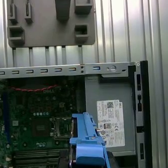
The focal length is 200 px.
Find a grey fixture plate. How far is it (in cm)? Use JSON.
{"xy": [50, 5], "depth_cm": 47.3}
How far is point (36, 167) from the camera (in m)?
0.456
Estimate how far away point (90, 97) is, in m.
0.326
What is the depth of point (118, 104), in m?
0.328
